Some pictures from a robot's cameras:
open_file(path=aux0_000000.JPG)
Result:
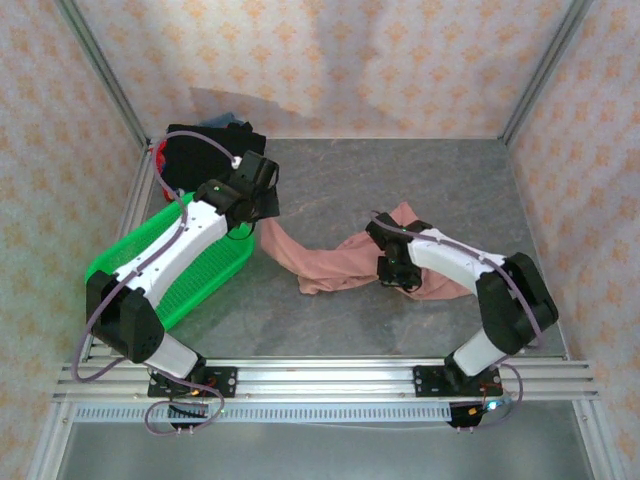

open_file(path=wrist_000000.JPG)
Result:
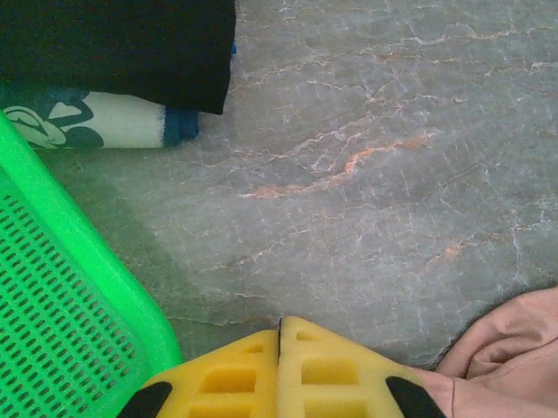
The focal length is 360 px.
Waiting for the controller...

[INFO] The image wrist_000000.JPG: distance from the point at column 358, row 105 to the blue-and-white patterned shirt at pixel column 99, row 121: 210 mm
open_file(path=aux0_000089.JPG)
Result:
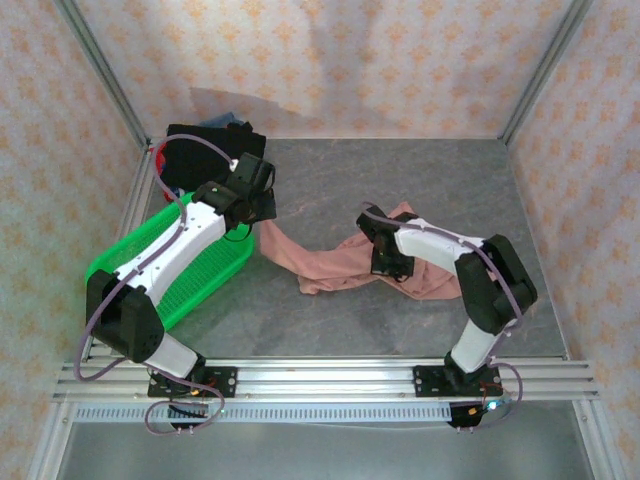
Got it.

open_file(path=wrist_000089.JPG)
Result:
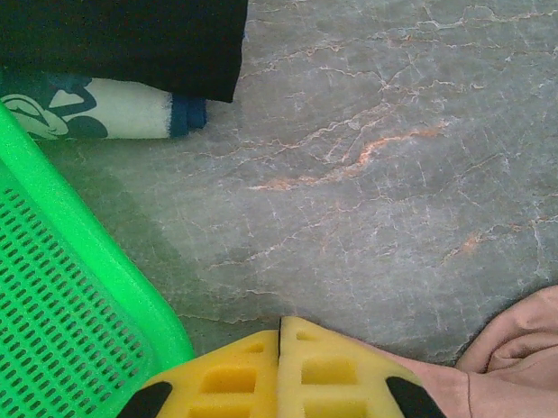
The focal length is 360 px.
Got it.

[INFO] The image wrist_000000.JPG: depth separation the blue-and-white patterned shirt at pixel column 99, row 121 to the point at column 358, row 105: 79 mm
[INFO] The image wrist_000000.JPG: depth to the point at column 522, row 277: 306 mm
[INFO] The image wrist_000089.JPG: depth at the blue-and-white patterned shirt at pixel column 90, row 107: 220 mm
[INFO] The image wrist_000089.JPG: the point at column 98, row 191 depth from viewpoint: 263 mm
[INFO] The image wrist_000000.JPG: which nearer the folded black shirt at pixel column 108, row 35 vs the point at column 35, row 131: the folded black shirt at pixel column 108, row 35
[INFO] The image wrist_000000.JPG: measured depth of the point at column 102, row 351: 253 mm
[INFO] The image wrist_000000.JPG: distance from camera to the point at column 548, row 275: 309 mm
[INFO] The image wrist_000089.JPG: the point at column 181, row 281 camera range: 260 mm
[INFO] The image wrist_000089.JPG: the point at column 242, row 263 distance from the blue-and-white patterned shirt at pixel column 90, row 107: 147 mm
